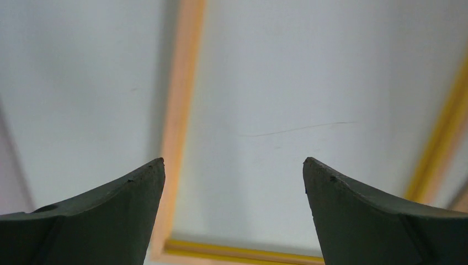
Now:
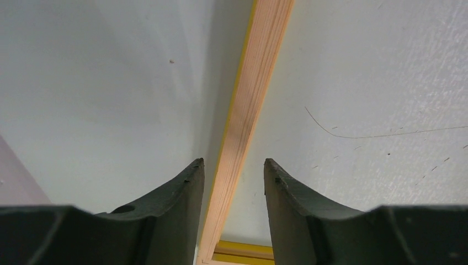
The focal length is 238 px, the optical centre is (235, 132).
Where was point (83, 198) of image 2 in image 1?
[63, 197]
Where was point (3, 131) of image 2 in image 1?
[20, 137]
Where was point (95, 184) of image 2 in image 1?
[76, 182]
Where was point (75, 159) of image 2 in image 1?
[65, 159]
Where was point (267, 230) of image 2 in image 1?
[210, 224]
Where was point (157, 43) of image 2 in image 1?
[128, 77]
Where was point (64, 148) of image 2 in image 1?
[59, 150]
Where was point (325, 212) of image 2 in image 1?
on the gripper
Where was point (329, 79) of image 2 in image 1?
[228, 96]
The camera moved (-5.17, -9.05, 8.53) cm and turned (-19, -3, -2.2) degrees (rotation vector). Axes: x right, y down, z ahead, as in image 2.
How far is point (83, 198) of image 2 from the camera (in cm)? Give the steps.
Match in image 1: (63, 197)
Lens distortion: small
Corrected for the turn = (63, 197) rotated by (19, 3, 2.2) degrees = (85, 110)
Parallax in y = 110 - 198 = -88 px
Pixels from centre = 110 - 132 = -22 px
Depth = (focal length * move down - pixels from centre * move ahead) / parallax = (238 * (-9.05) - (-22) * 8.53) / (-88) = (-2153.9 - (-187.66)) / (-88) = -1966.24 / (-88) = 22.3 cm
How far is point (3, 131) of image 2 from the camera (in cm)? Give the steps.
Match in image 1: (20, 137)
Lens distortion: small
Corrected for the turn = (20, 137) rotated by (19, 3, 2.2) degrees = (32, 49)
Parallax in y = 49 - 131 = -82 px
Pixels from centre = 49 - 132 = -83 px
Depth = (focal length * move down - pixels from centre * move ahead) / parallax = (238 * (-9.05) - (-83) * 8.53) / (-82) = (-2153.9 - (-707.99)) / (-82) = -1445.91 / (-82) = 17.6 cm
